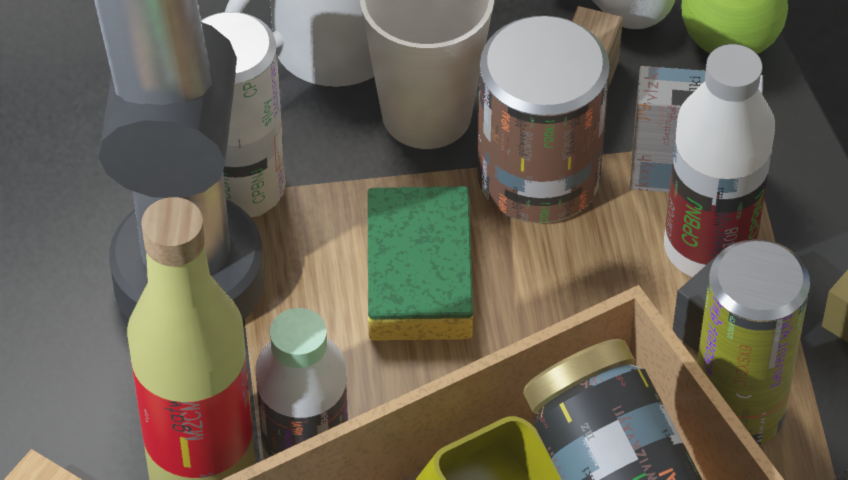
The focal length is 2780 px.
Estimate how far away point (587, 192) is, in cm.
164.8
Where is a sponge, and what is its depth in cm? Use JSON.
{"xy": [419, 263], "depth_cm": 160.4}
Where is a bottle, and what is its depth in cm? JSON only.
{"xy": [719, 161], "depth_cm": 154.2}
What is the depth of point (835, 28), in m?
2.991
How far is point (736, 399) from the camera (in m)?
1.518
